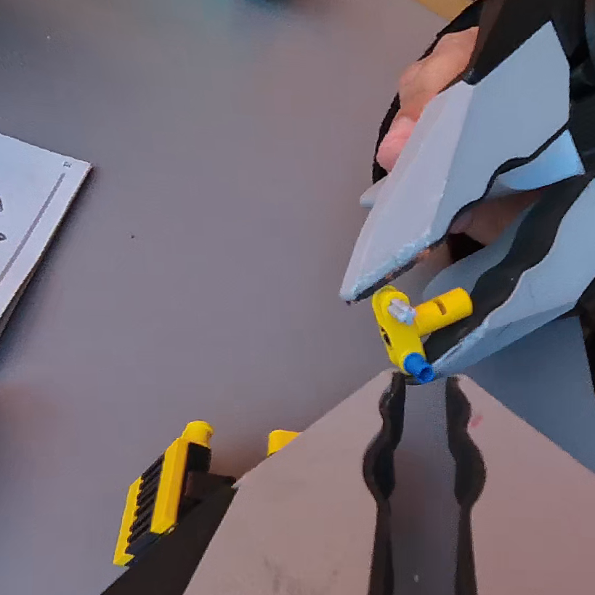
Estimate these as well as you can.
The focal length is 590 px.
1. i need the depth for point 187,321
~24.7 centimeters
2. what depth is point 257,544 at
~8.2 centimeters
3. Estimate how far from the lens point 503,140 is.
~16.4 centimeters
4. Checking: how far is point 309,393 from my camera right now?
~23.9 centimeters
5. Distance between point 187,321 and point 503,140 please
~13.9 centimeters
